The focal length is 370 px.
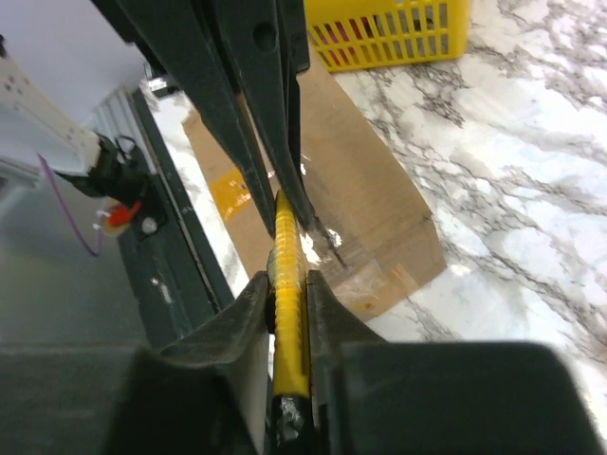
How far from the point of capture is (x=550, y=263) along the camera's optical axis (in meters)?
0.380

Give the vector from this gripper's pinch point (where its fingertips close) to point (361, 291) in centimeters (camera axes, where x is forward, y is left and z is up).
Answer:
(17.3, -5.4, -3.4)

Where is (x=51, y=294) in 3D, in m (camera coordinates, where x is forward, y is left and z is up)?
(0.709, 0.489, -0.125)

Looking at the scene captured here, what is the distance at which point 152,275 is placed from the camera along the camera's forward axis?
0.609 m

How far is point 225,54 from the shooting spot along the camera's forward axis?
0.129m

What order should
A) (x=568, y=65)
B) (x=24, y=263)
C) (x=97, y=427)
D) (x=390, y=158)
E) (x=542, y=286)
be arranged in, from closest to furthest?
(x=97, y=427)
(x=390, y=158)
(x=542, y=286)
(x=568, y=65)
(x=24, y=263)

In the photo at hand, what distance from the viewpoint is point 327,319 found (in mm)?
94

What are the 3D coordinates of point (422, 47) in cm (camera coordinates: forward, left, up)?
(47.5, -15.0, 23.3)

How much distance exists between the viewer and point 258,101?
0.135m

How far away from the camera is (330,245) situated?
289mm

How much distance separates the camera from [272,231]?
0.551ft

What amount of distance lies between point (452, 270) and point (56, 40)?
0.794 metres

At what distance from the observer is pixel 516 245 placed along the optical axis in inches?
15.65

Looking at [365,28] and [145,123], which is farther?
[145,123]

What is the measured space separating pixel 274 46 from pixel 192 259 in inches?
19.71

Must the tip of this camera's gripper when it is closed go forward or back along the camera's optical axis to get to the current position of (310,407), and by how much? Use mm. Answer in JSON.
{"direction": "back", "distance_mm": 60}

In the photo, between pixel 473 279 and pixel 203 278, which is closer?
pixel 473 279

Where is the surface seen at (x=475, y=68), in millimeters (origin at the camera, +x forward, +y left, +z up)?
(475, -218, 207)

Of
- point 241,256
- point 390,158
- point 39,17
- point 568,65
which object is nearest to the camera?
point 390,158

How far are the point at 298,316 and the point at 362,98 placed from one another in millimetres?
483

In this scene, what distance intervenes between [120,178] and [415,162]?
0.467 metres

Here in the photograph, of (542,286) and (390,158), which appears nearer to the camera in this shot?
(390,158)

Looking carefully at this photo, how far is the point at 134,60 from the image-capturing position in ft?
2.569

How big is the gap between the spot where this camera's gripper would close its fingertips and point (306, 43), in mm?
109

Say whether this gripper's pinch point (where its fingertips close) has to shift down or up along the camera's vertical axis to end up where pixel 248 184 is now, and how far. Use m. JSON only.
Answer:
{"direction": "up", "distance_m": 0.038}

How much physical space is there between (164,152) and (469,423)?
0.734 m

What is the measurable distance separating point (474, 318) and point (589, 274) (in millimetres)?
116
